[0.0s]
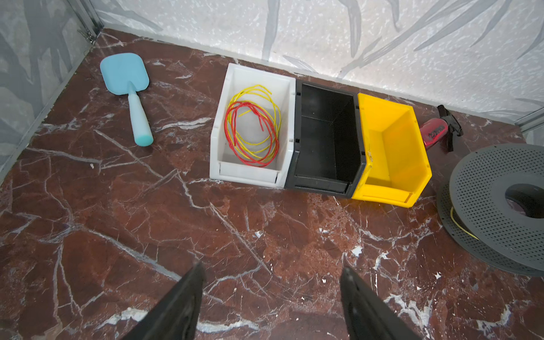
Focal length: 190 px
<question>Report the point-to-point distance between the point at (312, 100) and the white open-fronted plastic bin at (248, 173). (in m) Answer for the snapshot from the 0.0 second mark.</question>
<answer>roughly 0.190 m</answer>
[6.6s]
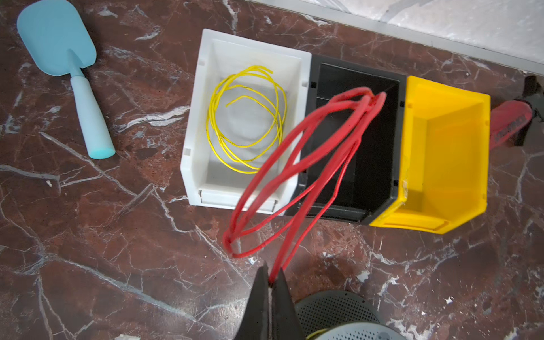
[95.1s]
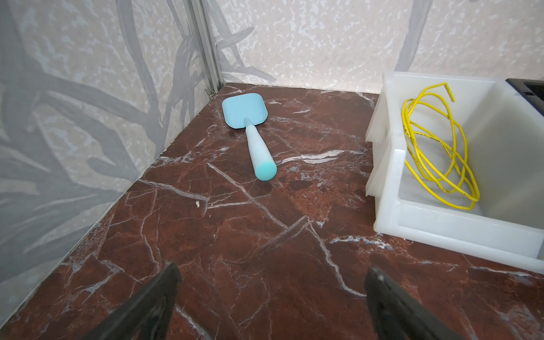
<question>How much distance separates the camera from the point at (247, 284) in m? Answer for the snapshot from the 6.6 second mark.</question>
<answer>roughly 0.272 m</answer>
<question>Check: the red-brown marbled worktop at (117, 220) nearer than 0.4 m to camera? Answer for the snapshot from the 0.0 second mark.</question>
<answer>yes</answer>
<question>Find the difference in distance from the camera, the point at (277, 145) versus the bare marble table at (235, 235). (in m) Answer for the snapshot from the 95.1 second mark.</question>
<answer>roughly 0.087 m</answer>
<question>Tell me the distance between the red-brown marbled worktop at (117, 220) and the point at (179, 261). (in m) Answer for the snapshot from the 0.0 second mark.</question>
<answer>roughly 0.107 m</answer>
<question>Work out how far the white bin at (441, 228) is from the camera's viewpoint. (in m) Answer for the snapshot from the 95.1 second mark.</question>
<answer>roughly 0.147 m</answer>
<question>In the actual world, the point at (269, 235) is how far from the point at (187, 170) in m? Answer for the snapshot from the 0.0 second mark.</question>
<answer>roughly 0.172 m</answer>
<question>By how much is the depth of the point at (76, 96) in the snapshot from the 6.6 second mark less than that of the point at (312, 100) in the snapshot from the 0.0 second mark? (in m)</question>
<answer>0.137 m</answer>
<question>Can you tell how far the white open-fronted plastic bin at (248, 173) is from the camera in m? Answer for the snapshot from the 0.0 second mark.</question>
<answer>roughly 0.303 m</answer>
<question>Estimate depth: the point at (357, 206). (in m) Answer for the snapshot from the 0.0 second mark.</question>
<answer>roughly 0.362 m</answer>
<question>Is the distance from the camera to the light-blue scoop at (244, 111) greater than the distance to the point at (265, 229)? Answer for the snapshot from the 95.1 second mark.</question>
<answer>yes</answer>
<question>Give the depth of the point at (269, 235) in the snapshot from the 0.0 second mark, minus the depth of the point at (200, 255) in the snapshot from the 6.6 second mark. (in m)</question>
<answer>0.047 m</answer>
